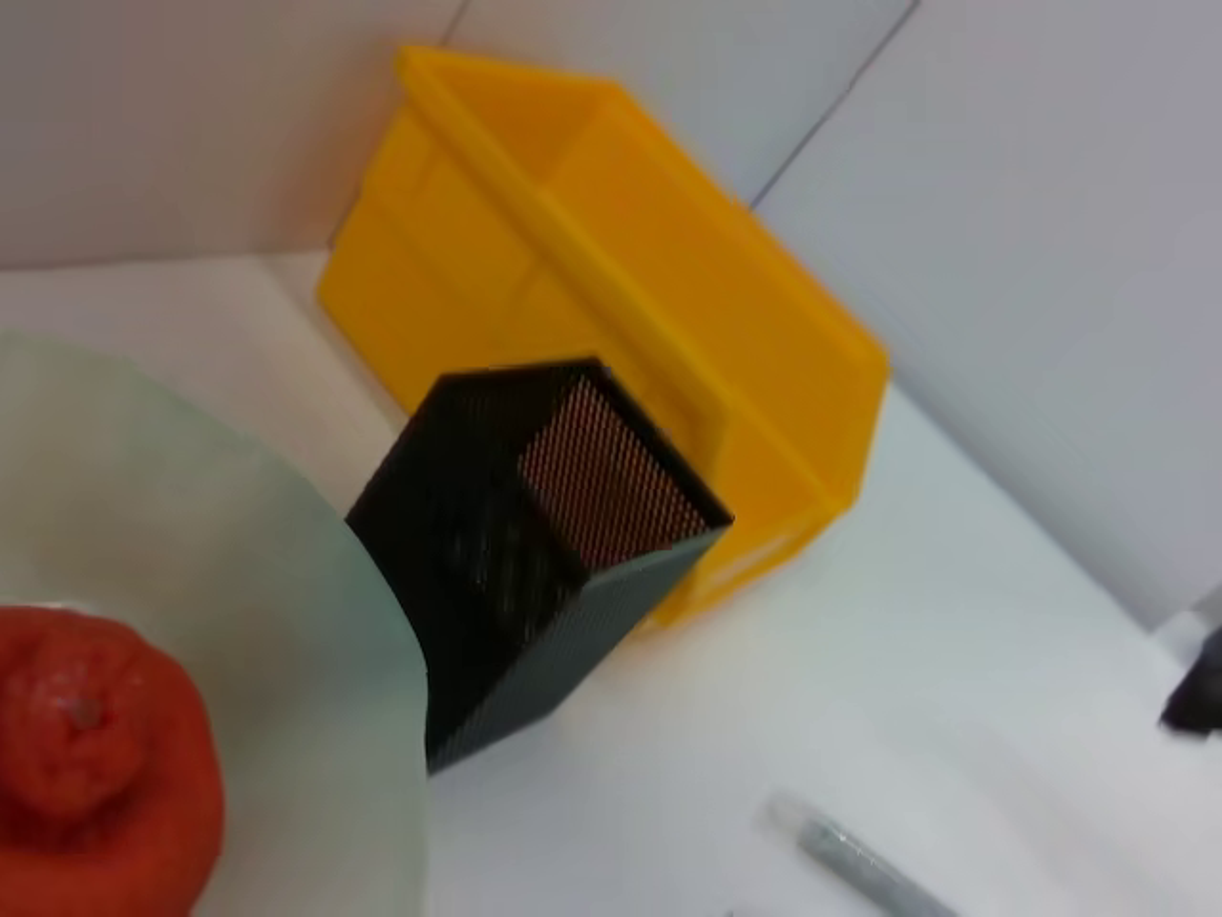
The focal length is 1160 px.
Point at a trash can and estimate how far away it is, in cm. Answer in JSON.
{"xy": [631, 230], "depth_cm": 52.8}
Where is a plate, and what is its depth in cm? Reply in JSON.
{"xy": [325, 631], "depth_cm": 32.0}
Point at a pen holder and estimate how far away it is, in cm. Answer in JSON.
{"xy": [535, 543], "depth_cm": 30.3}
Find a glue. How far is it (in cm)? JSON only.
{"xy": [860, 872], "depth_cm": 43.1}
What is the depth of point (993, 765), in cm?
53.9
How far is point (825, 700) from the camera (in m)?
0.500
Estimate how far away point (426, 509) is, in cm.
32.5
